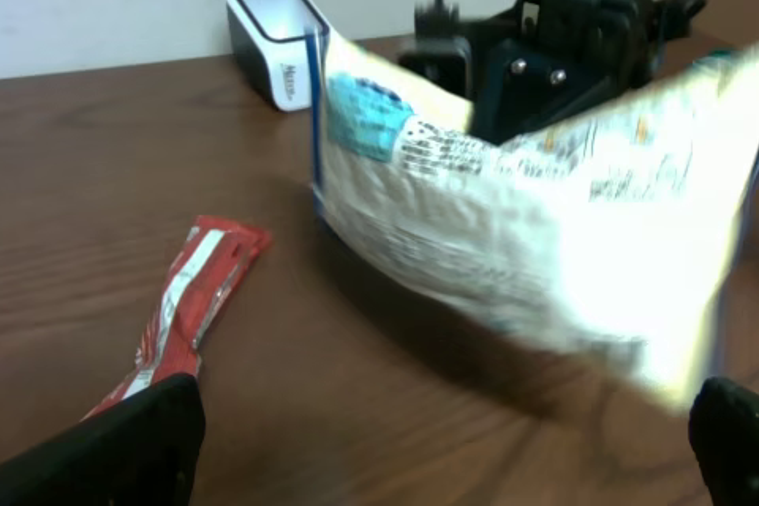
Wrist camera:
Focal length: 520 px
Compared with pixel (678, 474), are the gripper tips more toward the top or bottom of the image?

top

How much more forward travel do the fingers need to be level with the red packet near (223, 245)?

24.3 centimeters

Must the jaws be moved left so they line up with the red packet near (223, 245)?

yes

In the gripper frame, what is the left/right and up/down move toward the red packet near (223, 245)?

left by 15.3 centimeters, then down by 10.0 centimeters

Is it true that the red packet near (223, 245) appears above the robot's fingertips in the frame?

yes

